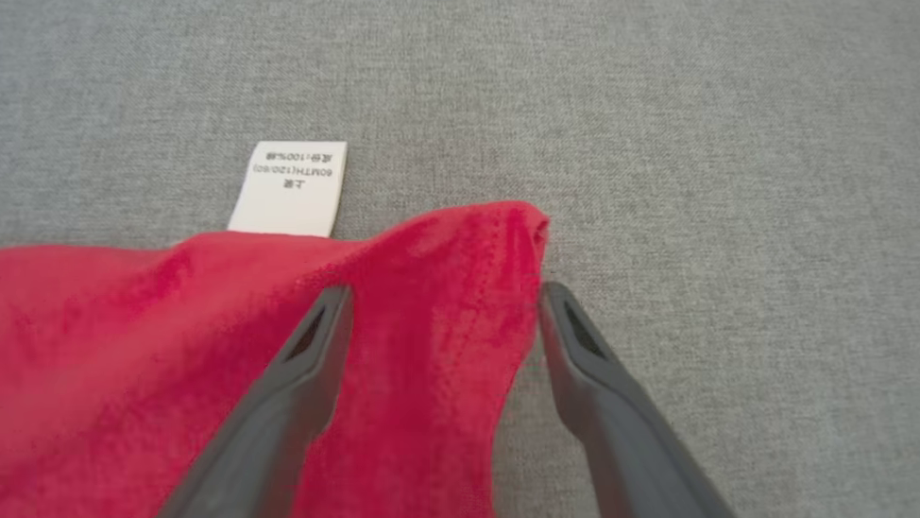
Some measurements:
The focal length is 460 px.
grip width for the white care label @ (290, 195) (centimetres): 2.7
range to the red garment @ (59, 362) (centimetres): 10.8
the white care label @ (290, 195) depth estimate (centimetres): 13.0
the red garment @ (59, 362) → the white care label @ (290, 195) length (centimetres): 6.9
